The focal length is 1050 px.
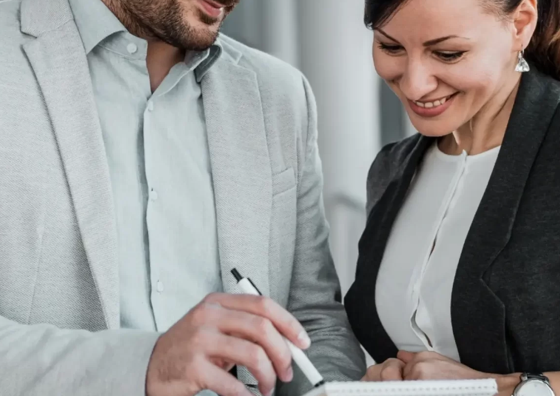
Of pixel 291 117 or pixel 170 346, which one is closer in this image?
pixel 170 346

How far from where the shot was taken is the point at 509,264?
4.70 ft

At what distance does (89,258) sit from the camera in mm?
1416

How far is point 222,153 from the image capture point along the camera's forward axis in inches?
62.9

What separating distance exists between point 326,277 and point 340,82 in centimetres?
472

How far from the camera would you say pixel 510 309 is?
4.69ft

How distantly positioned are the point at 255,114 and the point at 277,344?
1.98 ft

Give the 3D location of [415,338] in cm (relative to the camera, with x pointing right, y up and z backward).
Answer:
(21, -21, -161)

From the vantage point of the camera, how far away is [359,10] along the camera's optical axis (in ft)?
20.0

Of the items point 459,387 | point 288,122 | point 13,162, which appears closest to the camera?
point 459,387

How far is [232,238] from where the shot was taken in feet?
5.10

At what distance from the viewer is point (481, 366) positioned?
4.86 feet

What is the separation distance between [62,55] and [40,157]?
163 mm

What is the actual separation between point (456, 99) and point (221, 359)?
2.12 ft

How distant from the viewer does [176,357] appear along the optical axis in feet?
3.82

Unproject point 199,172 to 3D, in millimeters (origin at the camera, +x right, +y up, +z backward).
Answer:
(-122, 39, -1603)

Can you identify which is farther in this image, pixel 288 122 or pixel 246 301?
pixel 288 122

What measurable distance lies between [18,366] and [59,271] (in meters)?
0.23

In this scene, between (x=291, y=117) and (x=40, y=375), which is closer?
(x=40, y=375)

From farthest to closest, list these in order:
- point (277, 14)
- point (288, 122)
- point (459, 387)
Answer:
point (277, 14)
point (288, 122)
point (459, 387)

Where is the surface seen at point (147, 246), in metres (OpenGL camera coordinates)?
(-0.19, -0.07, -1.53)

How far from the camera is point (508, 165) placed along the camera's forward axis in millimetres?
1475

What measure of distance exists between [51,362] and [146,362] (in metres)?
0.11
